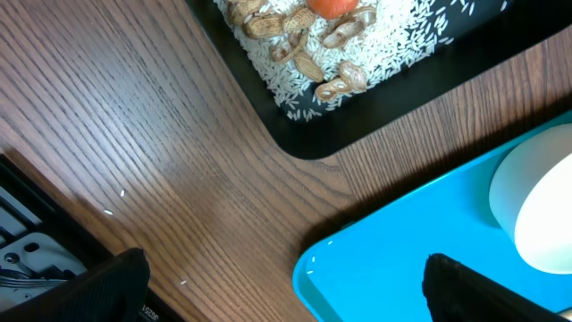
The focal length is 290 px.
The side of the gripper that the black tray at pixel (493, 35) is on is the right.
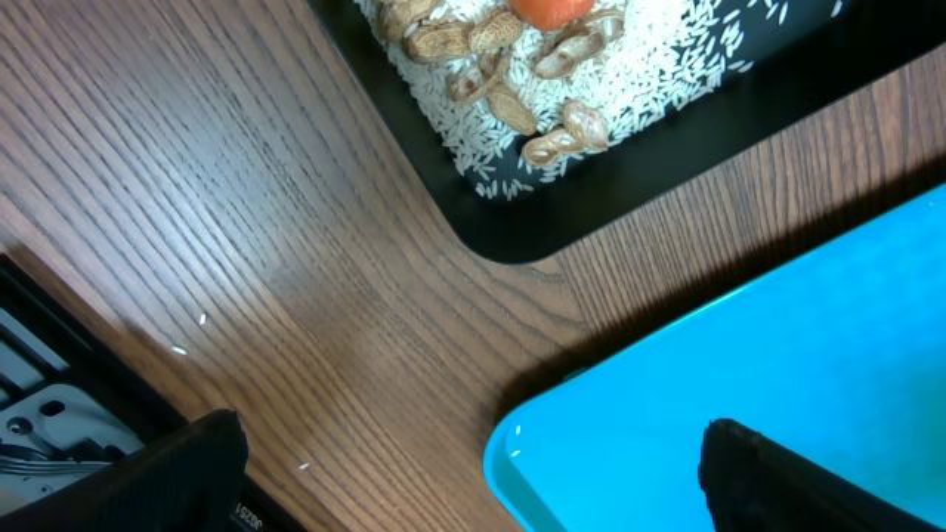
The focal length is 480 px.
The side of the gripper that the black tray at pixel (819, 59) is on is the right.
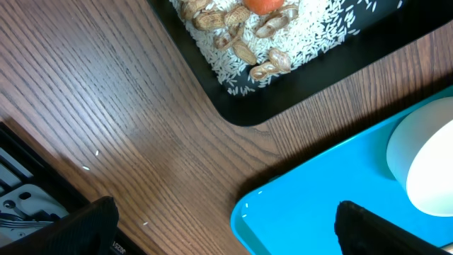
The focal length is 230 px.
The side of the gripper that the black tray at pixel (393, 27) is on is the right.
